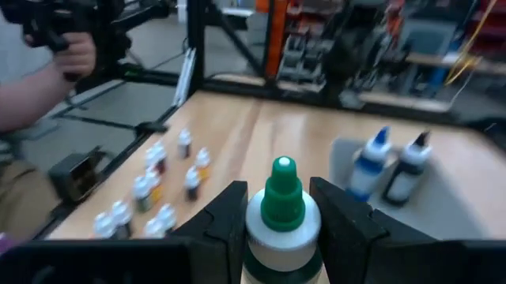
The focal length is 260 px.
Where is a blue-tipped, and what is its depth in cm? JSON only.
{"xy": [380, 139], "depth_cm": 32.3}
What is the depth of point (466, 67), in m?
1.845
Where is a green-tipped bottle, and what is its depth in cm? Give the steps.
Location: (283, 207)
Endpoints: (265, 194), (301, 194)
Size in pixels = 301 - 265 = 36 px
True size ≈ 1.1 cm
Distance = focal length * true size / size in pixels = 260 * 1.1 / 36 = 7.9 cm
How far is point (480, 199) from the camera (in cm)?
40.7
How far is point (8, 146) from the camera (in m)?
0.735
